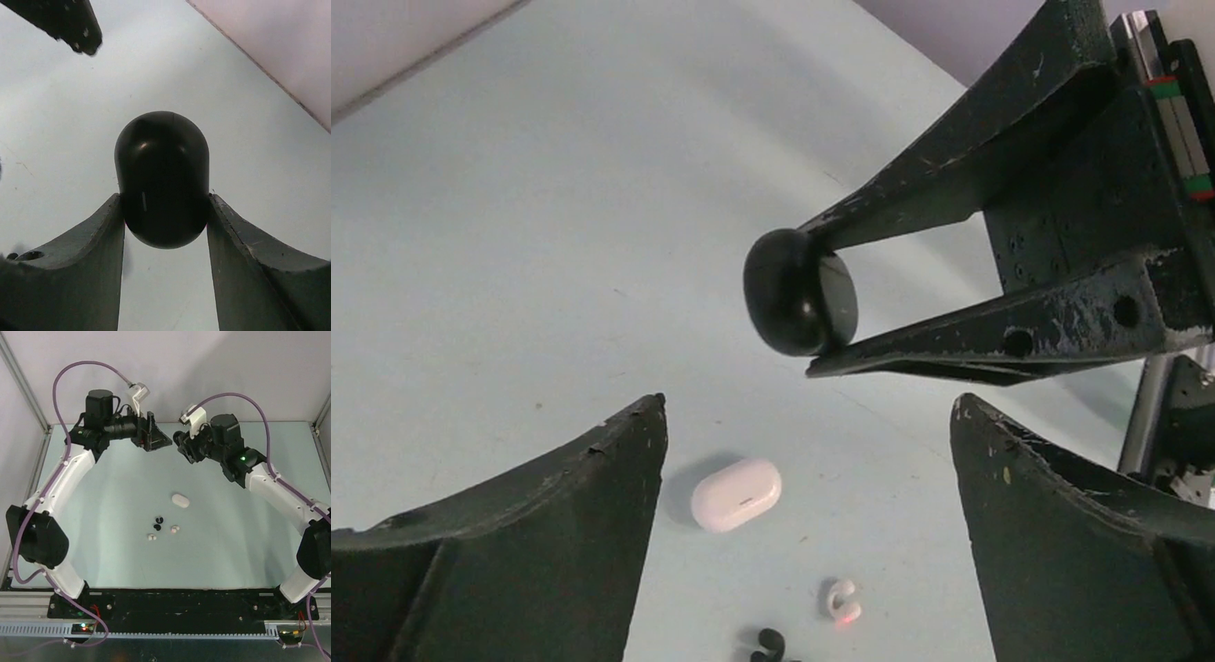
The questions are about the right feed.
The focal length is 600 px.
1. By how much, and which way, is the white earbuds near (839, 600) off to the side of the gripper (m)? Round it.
About 0.02 m to the right, I think.
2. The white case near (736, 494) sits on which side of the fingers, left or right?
I'm going with left.
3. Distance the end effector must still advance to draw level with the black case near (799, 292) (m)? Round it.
About 0.04 m, forward only.
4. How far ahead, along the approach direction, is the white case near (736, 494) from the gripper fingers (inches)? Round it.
4 in ahead.
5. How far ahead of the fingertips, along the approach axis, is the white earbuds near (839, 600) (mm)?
Approx. 48 mm.
